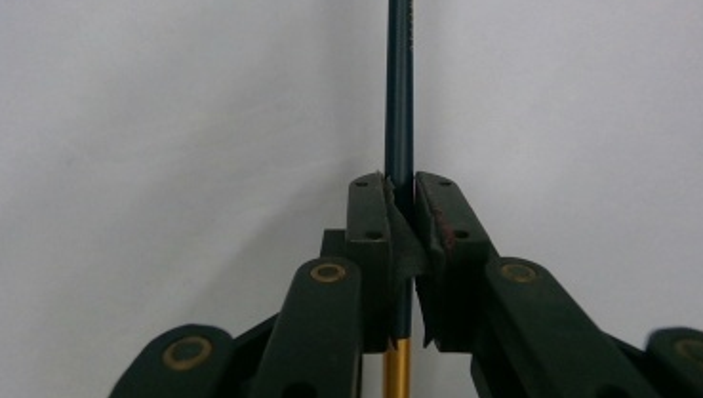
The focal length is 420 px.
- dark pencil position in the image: (399, 75)
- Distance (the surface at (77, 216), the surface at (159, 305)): 3.6 cm
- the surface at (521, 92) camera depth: 12.6 cm
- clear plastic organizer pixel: No clear plastic organizer in this image
